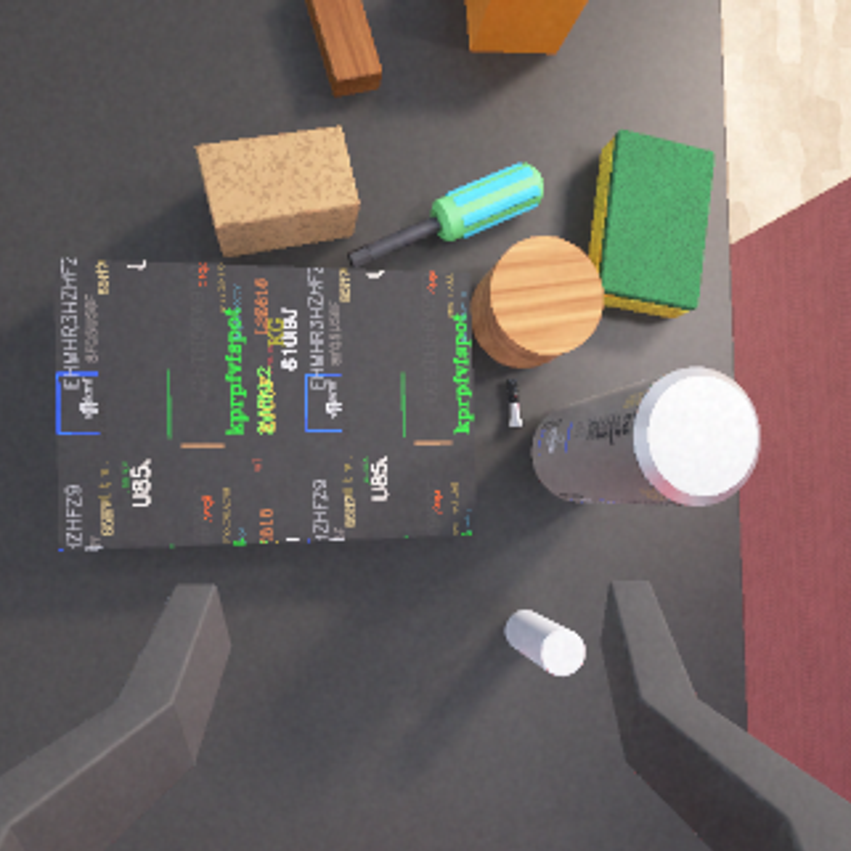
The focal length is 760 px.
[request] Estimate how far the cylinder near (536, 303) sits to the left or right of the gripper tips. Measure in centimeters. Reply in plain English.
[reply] Close to 4.8 cm right.
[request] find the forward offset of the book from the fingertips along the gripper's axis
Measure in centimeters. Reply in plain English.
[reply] 19.9 cm forward.
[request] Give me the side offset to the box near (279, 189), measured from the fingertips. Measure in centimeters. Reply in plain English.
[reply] It comes to 7.0 cm left.
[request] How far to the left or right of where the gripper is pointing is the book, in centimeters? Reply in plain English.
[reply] Around 8.0 cm left.
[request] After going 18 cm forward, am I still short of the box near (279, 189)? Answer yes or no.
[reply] Yes
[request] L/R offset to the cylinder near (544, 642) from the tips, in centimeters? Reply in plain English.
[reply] 4.9 cm right, more or less.
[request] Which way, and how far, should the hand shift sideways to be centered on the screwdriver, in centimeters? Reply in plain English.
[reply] My estimate is 1.4 cm right.
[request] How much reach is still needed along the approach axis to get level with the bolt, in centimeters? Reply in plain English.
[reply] The bolt is 24.3 cm ahead.
